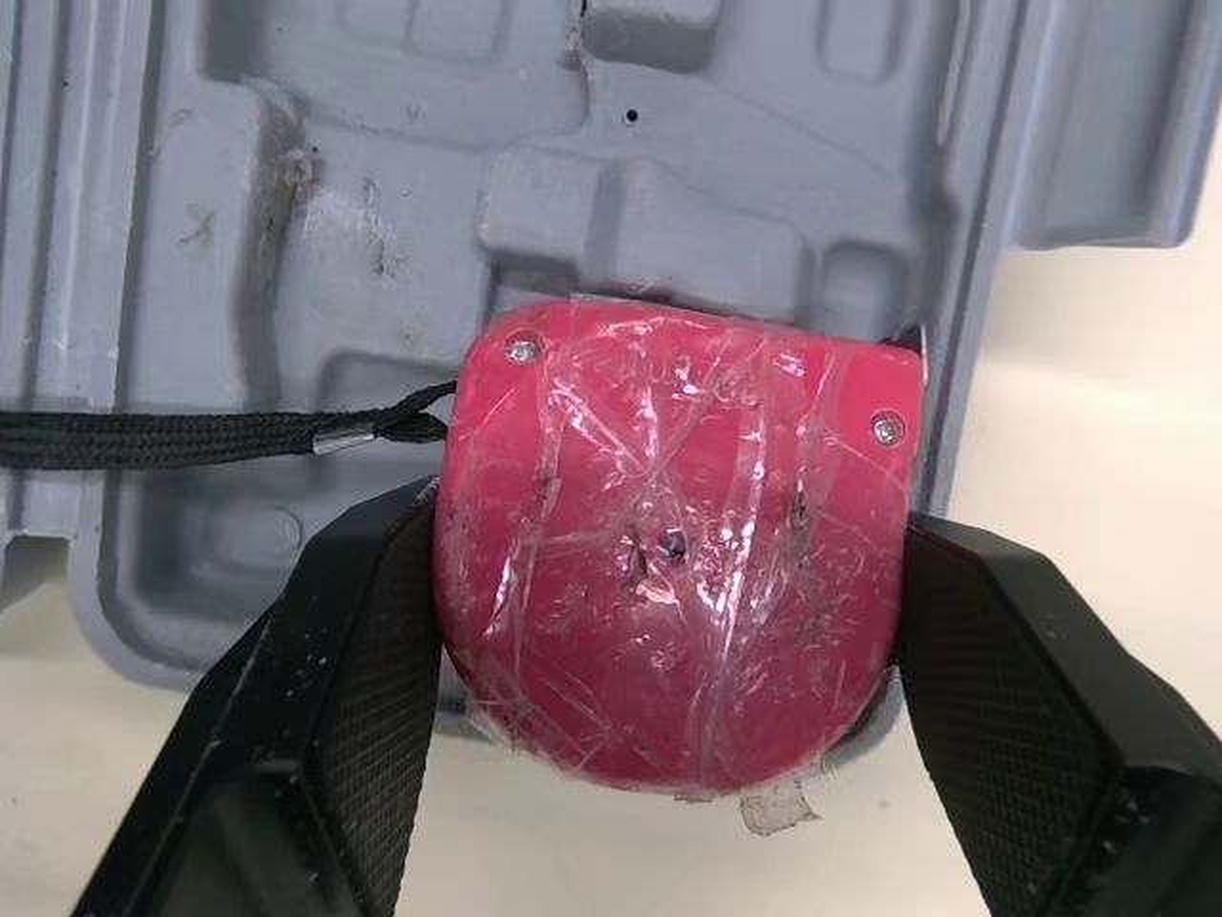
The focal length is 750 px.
Question: Give your best guess for how wide the red tape measure near [669, 591] is. Answer in a sentence.
Answer: The span of the red tape measure near [669, 591] from edge to edge is 5.5 cm.

Question: what is distance of the red tape measure near [669, 591] to the camera
Answer in a sentence.
Answer: Measured from the camera, the red tape measure near [669, 591] is 8.3 cm away.

